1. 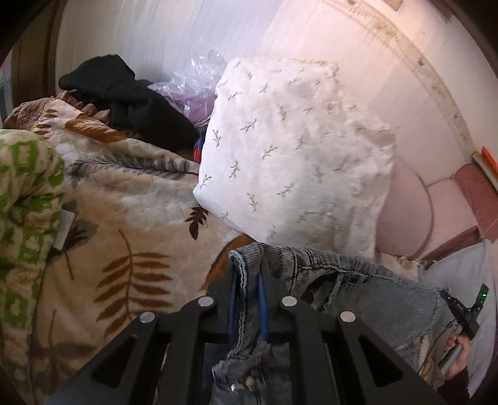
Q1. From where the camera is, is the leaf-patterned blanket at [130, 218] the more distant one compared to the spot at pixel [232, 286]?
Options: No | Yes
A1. Yes

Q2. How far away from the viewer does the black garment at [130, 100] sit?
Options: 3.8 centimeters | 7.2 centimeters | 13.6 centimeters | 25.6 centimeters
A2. 25.6 centimeters

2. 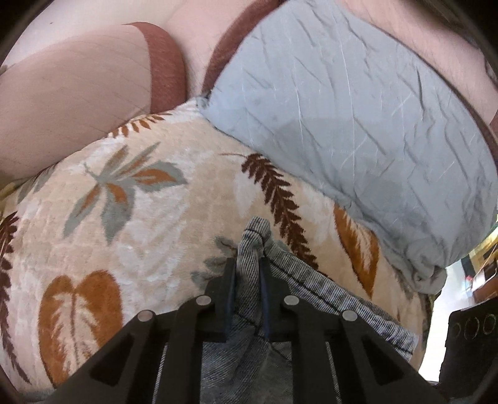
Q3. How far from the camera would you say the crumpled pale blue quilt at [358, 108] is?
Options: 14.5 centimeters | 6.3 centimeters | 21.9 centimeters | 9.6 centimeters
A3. 21.9 centimeters

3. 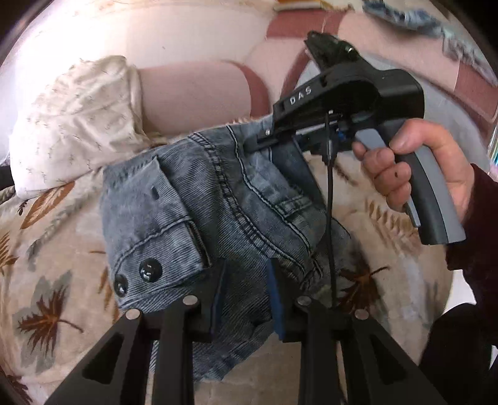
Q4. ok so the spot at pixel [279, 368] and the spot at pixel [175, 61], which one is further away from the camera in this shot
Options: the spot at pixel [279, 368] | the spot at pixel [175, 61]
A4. the spot at pixel [175, 61]

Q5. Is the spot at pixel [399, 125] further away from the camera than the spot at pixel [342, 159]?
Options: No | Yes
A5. No

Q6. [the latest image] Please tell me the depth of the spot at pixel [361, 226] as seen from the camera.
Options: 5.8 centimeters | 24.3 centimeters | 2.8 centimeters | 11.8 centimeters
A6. 24.3 centimeters

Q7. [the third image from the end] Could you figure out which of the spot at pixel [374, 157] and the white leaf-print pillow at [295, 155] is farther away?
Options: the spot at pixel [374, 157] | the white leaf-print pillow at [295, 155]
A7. the spot at pixel [374, 157]

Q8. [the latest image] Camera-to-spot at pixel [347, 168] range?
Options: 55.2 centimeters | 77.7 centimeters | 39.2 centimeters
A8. 39.2 centimeters

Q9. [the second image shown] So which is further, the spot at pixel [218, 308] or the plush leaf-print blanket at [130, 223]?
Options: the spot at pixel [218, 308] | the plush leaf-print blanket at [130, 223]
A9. the plush leaf-print blanket at [130, 223]

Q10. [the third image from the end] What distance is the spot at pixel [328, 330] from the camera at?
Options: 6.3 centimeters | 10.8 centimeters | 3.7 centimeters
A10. 6.3 centimeters

